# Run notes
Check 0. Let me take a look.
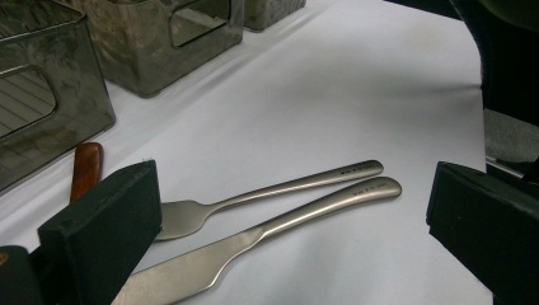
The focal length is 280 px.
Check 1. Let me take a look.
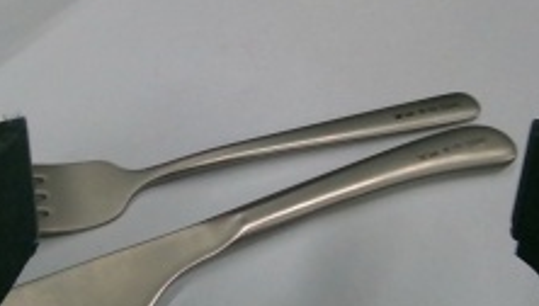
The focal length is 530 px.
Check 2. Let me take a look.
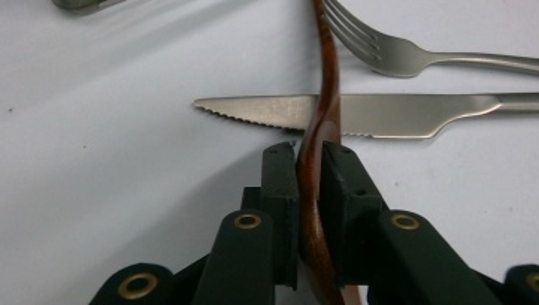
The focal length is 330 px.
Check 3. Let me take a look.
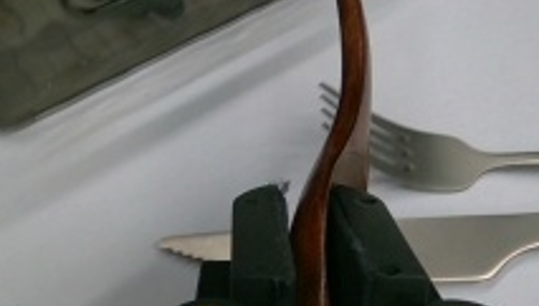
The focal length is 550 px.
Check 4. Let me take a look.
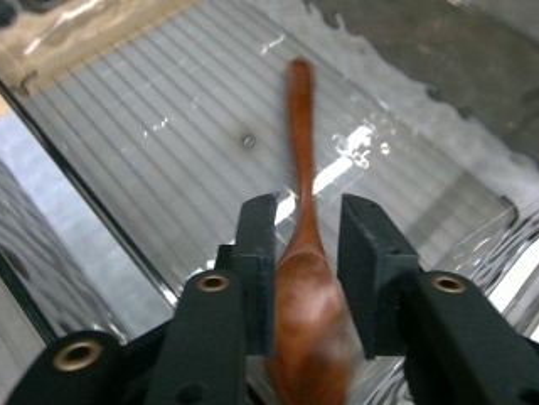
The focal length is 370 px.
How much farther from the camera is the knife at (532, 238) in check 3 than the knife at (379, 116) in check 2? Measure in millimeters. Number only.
35
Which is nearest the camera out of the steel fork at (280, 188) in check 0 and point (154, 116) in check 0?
steel fork at (280, 188) in check 0
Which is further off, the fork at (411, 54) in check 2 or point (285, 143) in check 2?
fork at (411, 54) in check 2
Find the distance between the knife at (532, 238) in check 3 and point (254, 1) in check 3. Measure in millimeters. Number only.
131
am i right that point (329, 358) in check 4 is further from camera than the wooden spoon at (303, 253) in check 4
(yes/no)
No
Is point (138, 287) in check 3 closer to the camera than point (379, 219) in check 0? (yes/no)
Yes
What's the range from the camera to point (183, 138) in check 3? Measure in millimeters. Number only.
186
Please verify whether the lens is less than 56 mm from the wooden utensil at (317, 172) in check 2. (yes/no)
No
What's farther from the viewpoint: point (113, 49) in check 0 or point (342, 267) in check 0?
point (113, 49) in check 0
